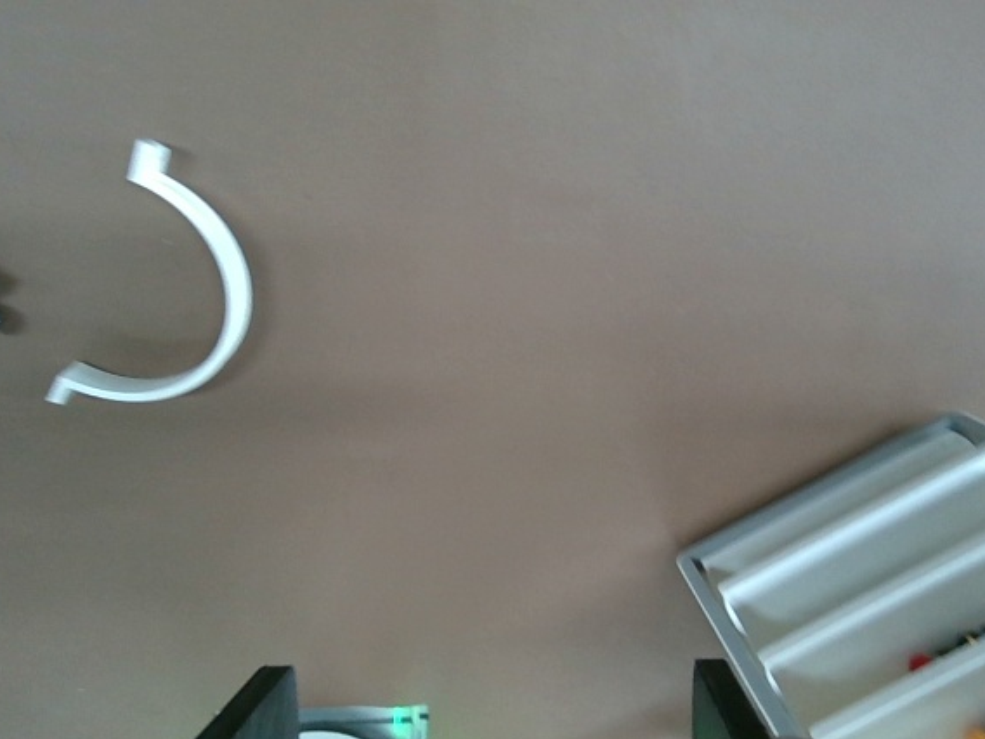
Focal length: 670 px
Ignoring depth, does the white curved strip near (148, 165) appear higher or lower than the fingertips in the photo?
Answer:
In the photo, the white curved strip near (148, 165) appears higher than the fingertips.
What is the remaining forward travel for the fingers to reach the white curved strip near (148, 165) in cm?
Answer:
The approach-axis offset between the TCP and the white curved strip near (148, 165) is 27.6 cm.
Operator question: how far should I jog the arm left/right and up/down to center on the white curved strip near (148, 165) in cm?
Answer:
Aiming the tool tip at the white curved strip near (148, 165) without moving forward requires 23.9 cm to the left and 20.2 cm up.
